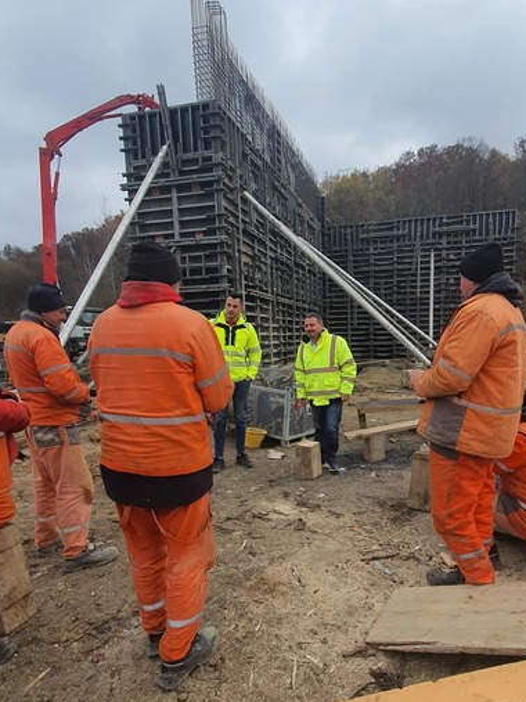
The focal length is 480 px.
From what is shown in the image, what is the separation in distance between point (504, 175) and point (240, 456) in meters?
33.8

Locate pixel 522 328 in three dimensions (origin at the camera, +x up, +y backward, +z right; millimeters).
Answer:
(127, -2771, 1567)

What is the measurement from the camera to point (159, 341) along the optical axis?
2228 millimetres

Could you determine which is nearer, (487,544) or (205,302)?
(487,544)

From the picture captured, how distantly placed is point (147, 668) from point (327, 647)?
3.20 ft

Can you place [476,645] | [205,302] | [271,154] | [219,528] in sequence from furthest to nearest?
[271,154]
[205,302]
[219,528]
[476,645]

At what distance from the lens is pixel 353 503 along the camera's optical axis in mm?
4667

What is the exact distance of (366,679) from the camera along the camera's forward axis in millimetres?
2185

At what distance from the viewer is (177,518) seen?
2.28 m

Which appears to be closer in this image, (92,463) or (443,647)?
(443,647)

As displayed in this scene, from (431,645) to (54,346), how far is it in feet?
10.3

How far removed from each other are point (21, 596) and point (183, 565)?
51.0 inches

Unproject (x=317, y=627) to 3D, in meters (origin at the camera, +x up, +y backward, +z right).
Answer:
(-1.65, -2.64, 0.32)

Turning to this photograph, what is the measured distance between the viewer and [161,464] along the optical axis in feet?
7.26

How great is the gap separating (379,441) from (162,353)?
4685 mm

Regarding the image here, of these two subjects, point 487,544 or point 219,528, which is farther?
point 219,528

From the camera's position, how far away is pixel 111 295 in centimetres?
3372

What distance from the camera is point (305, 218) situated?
1712 centimetres

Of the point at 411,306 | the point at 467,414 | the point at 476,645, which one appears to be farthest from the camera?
the point at 411,306

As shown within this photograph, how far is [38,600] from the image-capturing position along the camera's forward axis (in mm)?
3222

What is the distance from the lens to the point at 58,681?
2.40 meters

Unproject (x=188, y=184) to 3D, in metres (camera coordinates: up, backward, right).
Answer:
(3.22, -10.10, -1.41)

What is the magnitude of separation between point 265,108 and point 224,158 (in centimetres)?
524
